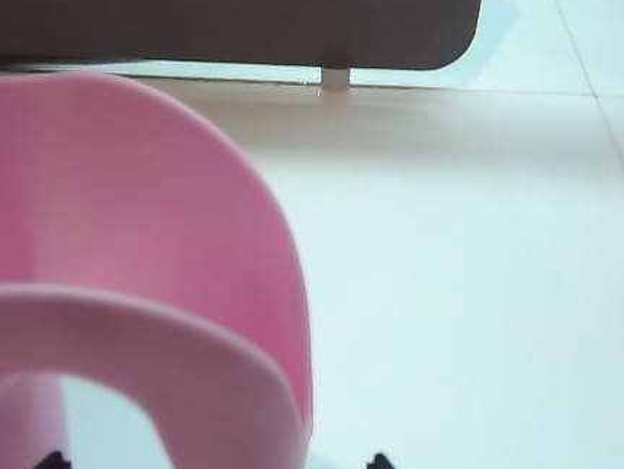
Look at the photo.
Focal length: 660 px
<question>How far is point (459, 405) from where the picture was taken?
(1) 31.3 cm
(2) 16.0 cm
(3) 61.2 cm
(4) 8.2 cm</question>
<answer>(1)</answer>
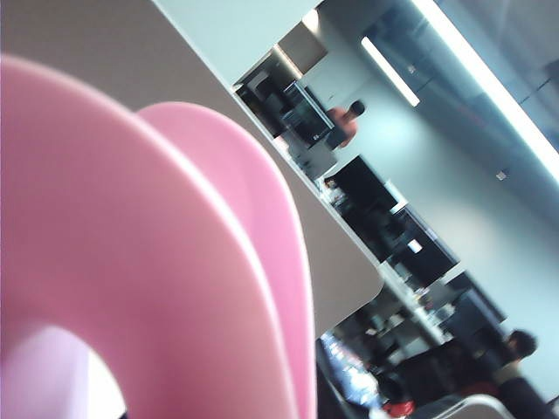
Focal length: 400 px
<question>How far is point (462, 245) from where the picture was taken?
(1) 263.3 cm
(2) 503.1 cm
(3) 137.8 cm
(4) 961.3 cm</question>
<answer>(2)</answer>
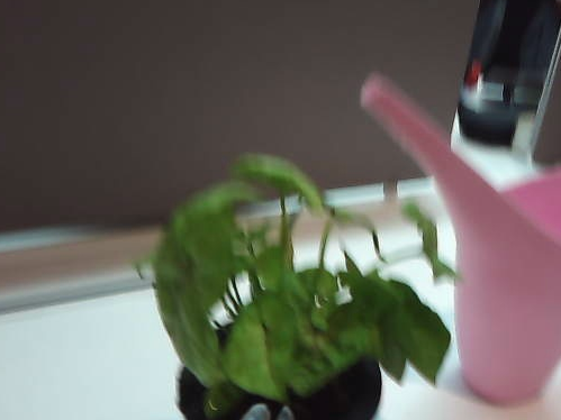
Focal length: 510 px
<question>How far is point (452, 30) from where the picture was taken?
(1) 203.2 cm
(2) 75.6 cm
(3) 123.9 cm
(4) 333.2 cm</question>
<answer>(2)</answer>
